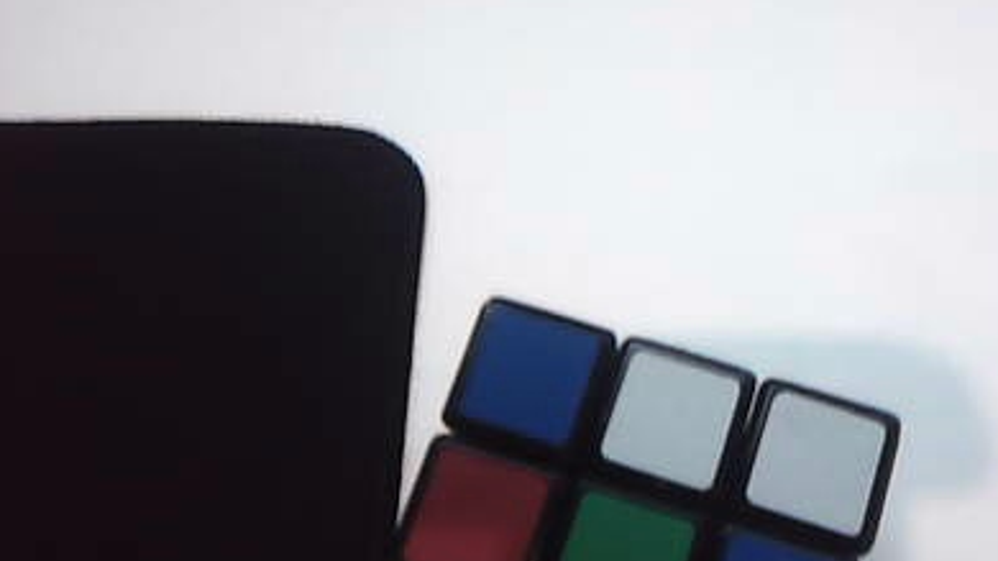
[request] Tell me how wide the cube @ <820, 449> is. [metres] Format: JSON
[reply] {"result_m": 0.018}
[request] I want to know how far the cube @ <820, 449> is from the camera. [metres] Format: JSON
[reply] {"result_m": 0.147}
